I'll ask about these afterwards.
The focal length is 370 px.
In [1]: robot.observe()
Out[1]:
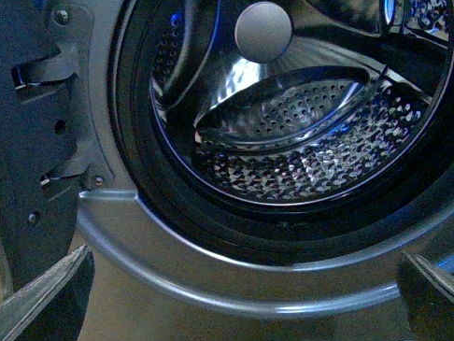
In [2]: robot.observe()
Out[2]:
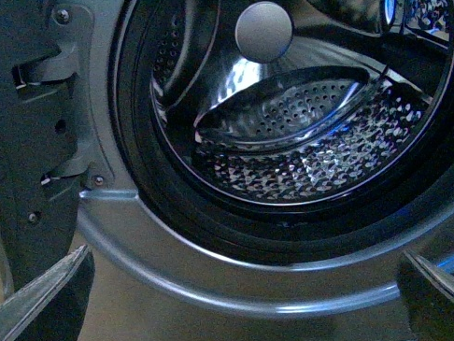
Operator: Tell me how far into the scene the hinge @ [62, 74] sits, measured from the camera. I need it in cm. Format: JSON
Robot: {"result_cm": 28.8}
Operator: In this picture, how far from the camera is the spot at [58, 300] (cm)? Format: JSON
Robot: {"result_cm": 7.6}
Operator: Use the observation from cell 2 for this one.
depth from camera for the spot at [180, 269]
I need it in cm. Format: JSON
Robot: {"result_cm": 43.9}
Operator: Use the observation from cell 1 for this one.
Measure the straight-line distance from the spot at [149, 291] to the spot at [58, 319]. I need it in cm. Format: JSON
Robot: {"result_cm": 39.4}
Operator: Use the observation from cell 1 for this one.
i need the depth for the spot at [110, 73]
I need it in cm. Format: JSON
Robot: {"result_cm": 31.3}
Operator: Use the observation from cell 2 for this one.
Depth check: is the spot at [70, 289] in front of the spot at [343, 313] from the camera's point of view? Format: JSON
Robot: {"result": true}
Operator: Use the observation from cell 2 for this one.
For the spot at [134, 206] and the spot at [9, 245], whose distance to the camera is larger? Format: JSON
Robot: {"result": "spot at [134, 206]"}
